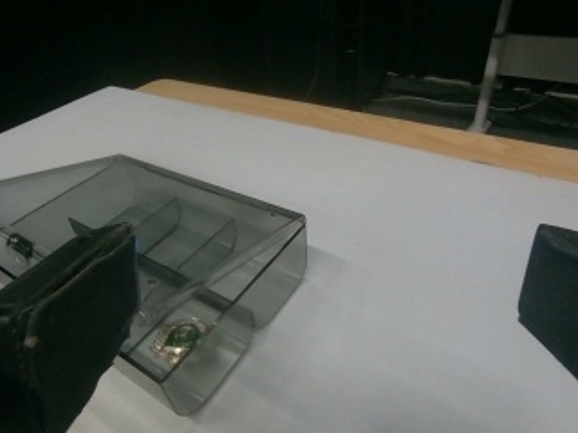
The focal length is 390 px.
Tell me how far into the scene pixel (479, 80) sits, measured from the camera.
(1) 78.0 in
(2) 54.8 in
1
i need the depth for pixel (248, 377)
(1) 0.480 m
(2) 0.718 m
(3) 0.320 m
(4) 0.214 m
4
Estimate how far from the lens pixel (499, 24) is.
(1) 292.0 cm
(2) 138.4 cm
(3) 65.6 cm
2
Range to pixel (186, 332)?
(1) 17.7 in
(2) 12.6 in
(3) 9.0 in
3
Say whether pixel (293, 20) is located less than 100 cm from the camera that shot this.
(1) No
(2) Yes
1
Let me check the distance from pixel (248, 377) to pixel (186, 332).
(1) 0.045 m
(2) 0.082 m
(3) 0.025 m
1
